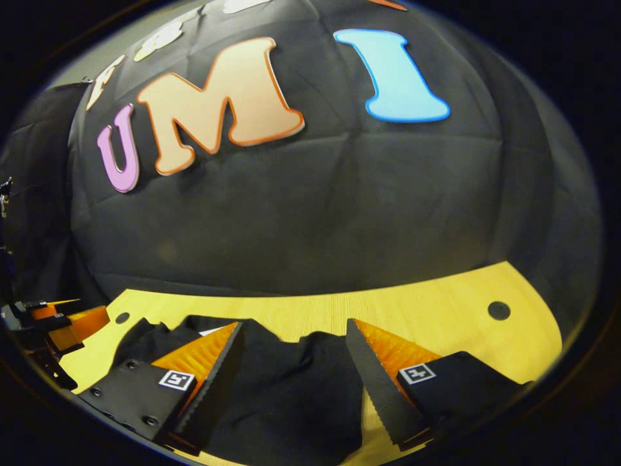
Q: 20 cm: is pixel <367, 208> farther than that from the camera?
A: yep
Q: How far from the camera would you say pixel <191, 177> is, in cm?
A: Estimated at 38.8 cm.
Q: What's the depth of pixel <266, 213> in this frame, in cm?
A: Somewhere near 40.4 cm.
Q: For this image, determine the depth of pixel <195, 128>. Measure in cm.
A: 34.0 cm.
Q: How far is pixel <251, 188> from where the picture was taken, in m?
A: 0.387 m from the camera.
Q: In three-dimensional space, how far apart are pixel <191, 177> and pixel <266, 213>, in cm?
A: Roughly 18.8 cm in a straight line.
